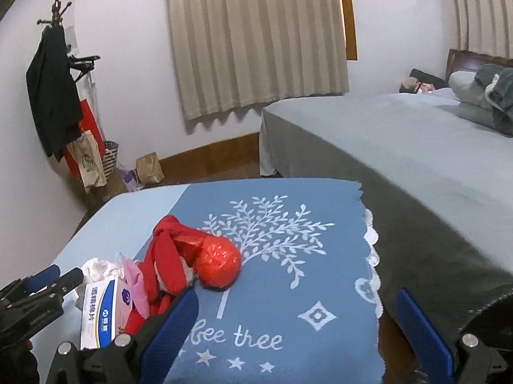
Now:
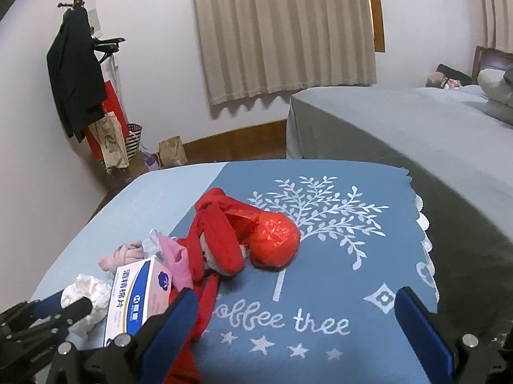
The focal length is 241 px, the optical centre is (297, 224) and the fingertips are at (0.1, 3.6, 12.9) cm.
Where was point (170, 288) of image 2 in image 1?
[131, 304]
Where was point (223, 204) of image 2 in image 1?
[173, 231]
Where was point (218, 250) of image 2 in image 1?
[166, 274]
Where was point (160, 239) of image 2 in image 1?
[123, 262]
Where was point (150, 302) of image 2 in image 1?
[116, 315]
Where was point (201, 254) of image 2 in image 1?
[155, 277]
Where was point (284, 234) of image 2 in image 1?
[224, 258]
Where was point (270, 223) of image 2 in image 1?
[212, 248]
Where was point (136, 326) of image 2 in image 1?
[106, 337]
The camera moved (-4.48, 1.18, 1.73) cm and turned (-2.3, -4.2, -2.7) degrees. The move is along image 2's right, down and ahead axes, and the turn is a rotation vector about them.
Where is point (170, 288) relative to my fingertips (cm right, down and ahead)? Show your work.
Same point in image 1: (131, 304)
Lens distortion: too large to triangulate
Depth ≈ 18.8 cm
Right of the camera ≈ -11.4 cm
Down from the camera ≈ 5.7 cm
From the fingertips = (right, down, depth) - fingertips = (-11.4, 5.7, 18.8) - (0.1, 3.6, 12.9) = (-11.5, 2.1, 5.9) cm
Would the fingertips close on that exact spot? no
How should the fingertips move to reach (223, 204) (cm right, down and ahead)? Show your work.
Same point in image 1: (173, 231)
Lens distortion: too large to triangulate
Depth ≈ 23.8 cm
Right of the camera ≈ -7.6 cm
Down from the camera ≈ -2.0 cm
From the fingertips = (right, down, depth) - fingertips = (-7.6, -2.0, 23.8) - (0.1, 3.6, 12.9) = (-7.7, -5.6, 10.9) cm
Would the fingertips close on that exact spot? no
